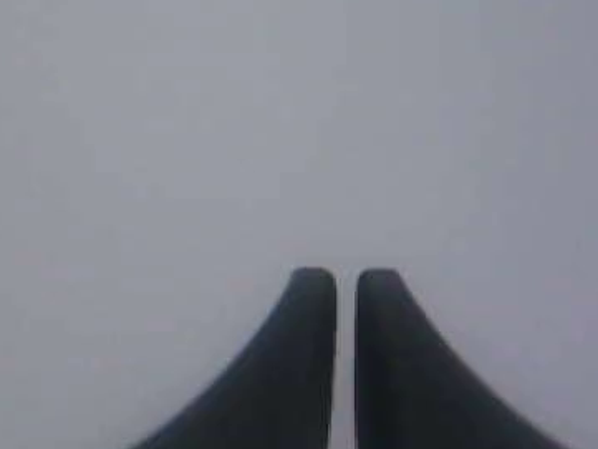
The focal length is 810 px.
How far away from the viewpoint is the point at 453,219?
303 millimetres

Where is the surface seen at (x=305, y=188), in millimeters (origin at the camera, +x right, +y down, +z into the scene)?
(3, -14, 321)

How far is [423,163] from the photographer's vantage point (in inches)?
12.19

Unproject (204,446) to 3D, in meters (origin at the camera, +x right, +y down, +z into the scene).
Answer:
(-0.008, 0.019, 0.073)

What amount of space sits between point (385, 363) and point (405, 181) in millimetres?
226

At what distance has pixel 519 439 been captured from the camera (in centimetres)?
7.1

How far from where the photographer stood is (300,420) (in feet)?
0.252

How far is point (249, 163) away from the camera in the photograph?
329 mm

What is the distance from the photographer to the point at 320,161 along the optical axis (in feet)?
1.054

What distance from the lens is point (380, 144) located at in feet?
1.035

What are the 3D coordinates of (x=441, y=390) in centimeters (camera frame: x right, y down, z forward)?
(1.4, 1.6, 8.1)

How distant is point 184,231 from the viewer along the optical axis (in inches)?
13.11

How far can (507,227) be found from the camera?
0.976 ft
